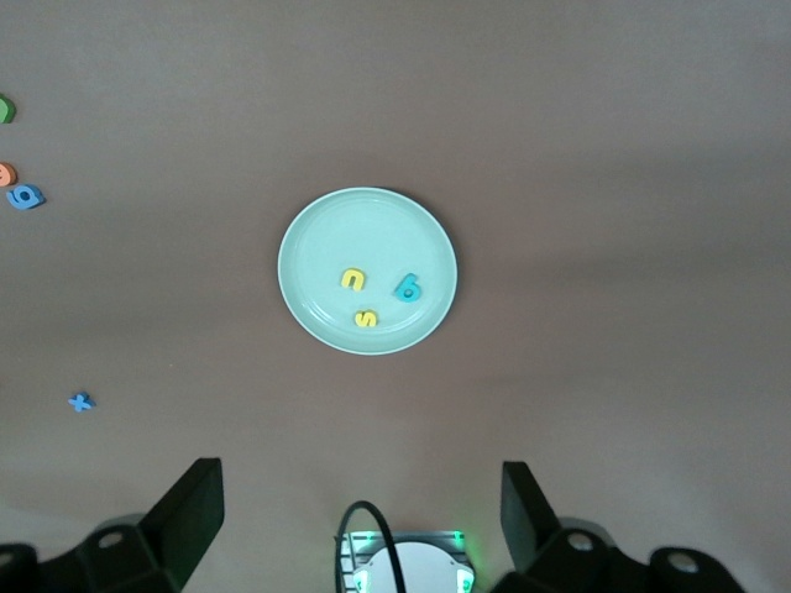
Depth estimate for the blue plate at pixel (366, 262), please.
A. 2756 millimetres
B. 938 millimetres
C. 547 millimetres
D. 1608 millimetres
C
In this image, is the blue plate at pixel (366, 262) narrower than 100 millimetres?
A. No
B. Yes
A
